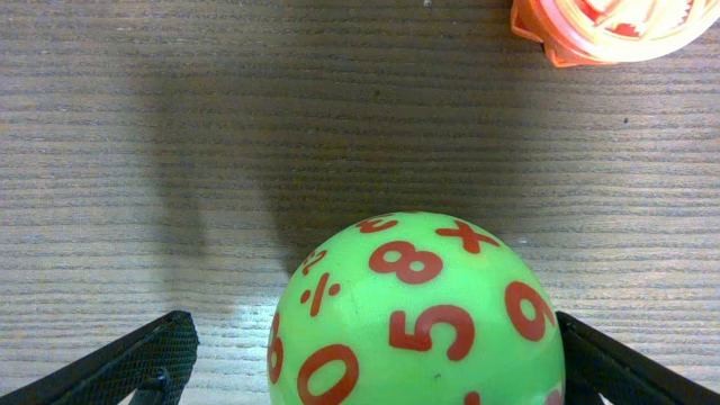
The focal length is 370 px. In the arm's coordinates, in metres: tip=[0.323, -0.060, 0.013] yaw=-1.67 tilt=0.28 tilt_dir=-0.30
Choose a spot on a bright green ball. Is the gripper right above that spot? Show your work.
Bright green ball: pixel (416, 315)
Going straight down, the gripper lands at: (355, 292)
Offset right in the picture ≈ 0.009 m
Offset up in the picture ≈ 0.019 m, ignoring height (the point only appears below the landing spot because of the viewpoint)
Picture right, in the arm's axes = (cos(yaw), sin(yaw)) = (cos(-1.67), sin(-1.67)) = (-0.099, -0.995)
Picture up, in the arm's axes = (-sin(yaw), cos(yaw)) = (0.995, -0.099)
Move = offset right * picture right + offset up * picture up = 0.009 * (-0.099, -0.995) + 0.019 * (0.995, -0.099) = (0.018, -0.011) m
Goal = tip + move = (0.323, -0.060) + (0.018, -0.011) = (0.341, -0.071) m
Length of the move = sqrt(0.018^2 + (-0.011)^2) = 0.021 m
Lined up (within 0.02 m)? 0.021 >= 0.02, so no
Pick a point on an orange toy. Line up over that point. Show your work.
Orange toy: pixel (602, 26)
Going straight down, the gripper lands at: (355, 292)
Offset right in the picture ≈ 0.056 m
Offset up in the picture ≈ 0.077 m
Picture right, in the arm's axes = (cos(yaw), sin(yaw)) = (cos(-1.67), sin(-1.67)) = (-0.099, -0.995)
Picture up, in the arm's axes = (-sin(yaw), cos(yaw)) = (0.995, -0.099)
Move = offset right * picture right + offset up * picture up = 0.056 * (-0.099, -0.995) + 0.077 * (0.995, -0.099) = (0.071, -0.063) m
Goal = tip + move = (0.323, -0.060) + (0.071, -0.063) = (0.394, -0.123) m
Length of the move = sqrt(0.071^2 + (-0.063)^2) = 0.095 m
Lined up before the move (within 0.02 m)? 0.095 >= 0.02, so no
